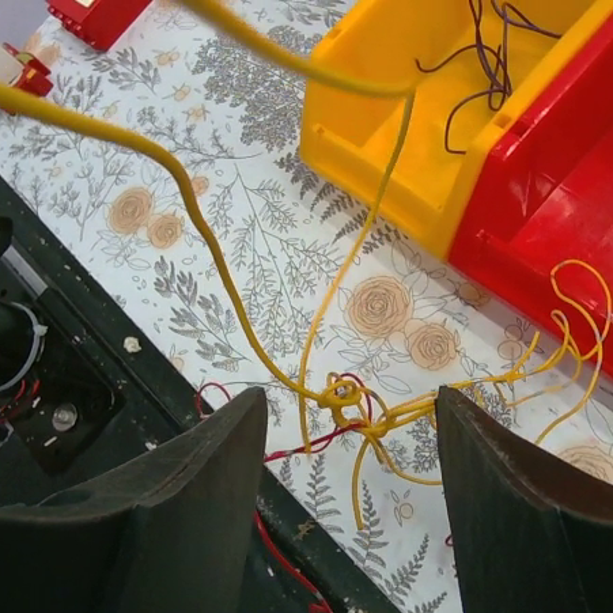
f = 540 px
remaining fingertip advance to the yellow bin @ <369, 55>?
24.0 cm
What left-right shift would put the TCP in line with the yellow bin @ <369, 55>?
0.8 cm to the right
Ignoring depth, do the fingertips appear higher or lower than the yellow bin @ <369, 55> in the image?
lower
